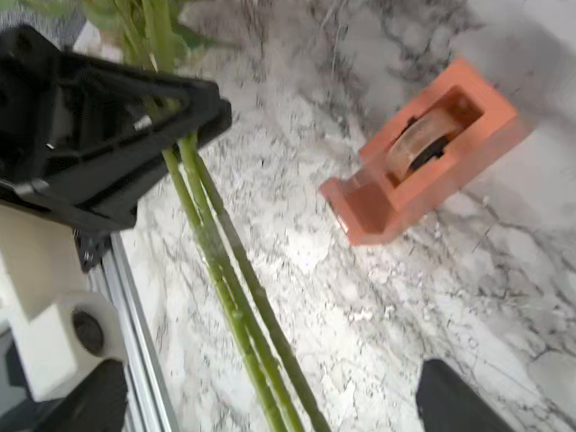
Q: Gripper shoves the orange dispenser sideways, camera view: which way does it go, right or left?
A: right
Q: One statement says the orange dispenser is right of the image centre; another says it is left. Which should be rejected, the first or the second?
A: the second
